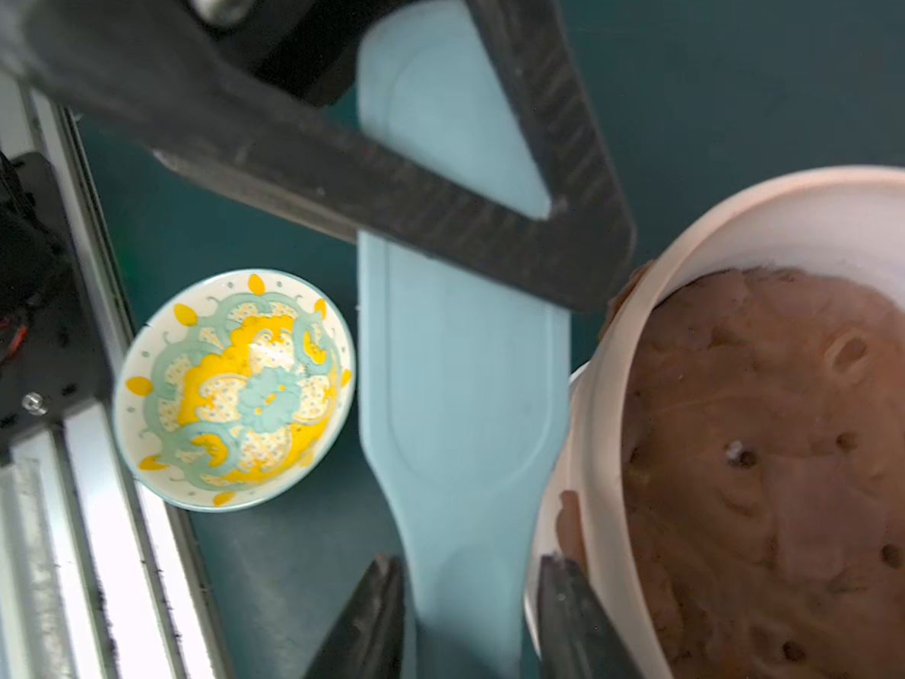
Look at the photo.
To bring the tool in line with the yellow-patterned plate at (234, 383), nudge it left.
Looking down the gripper's axis, the fingertips are behind the yellow-patterned plate at (234, 383) by 20.5 cm.
In the end effector frame, the vertical misalignment between the approach axis and the light blue brush at (462, 361) is 4.6 cm up.
